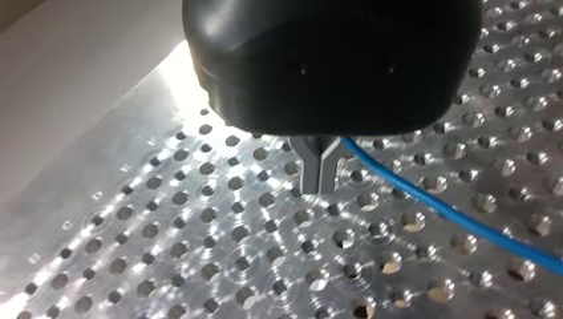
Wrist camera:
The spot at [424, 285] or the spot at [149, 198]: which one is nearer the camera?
The spot at [424, 285].

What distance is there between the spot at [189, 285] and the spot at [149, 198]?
55 mm.

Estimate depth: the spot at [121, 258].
184 mm.

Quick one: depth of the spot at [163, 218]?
192 mm.

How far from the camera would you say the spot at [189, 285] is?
169 mm.

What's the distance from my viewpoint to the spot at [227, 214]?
186 mm.

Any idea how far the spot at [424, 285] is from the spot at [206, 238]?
93 mm.

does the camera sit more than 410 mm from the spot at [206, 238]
No.

